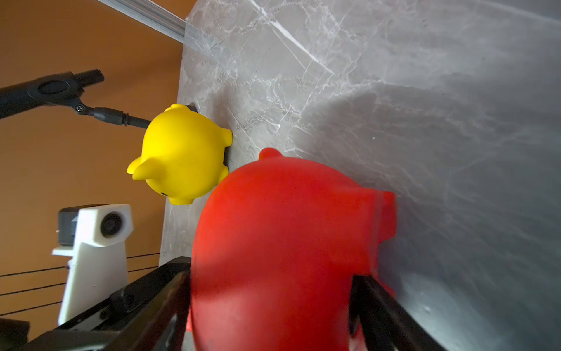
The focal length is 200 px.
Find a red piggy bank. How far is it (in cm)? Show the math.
Pixel: (293, 228)
Endpoints: (196, 232), (349, 293)
Apparent size = √((349 − 196)² + (293 − 232)²) = 165 px
Real size ≈ 6.8 cm
Depth = focal length × real size / apparent size = 200 × 6.8 / 165 = 8.2 cm
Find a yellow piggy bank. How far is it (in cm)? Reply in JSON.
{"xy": [180, 162], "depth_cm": 22.7}
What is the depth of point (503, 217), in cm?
8.8
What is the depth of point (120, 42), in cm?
50.1
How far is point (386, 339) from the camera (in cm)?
7.2
